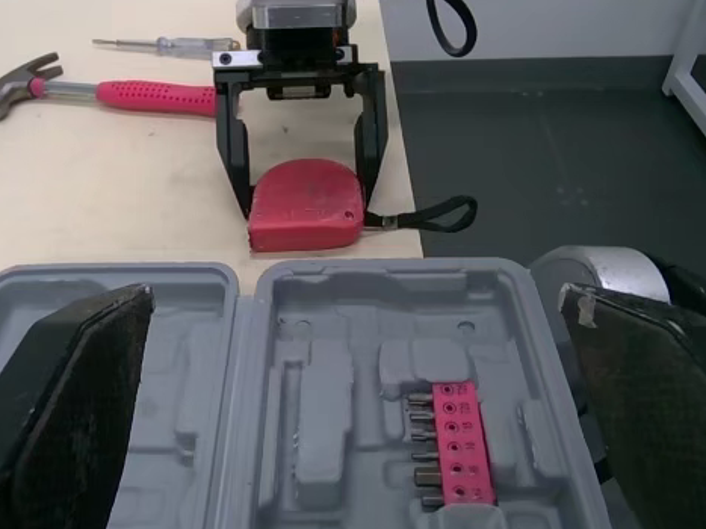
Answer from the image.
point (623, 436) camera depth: 8.7 cm.
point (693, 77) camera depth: 161.1 cm.
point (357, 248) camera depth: 30.5 cm.
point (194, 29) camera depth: 48.7 cm.
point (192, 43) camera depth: 44.3 cm.
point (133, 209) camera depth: 32.9 cm.
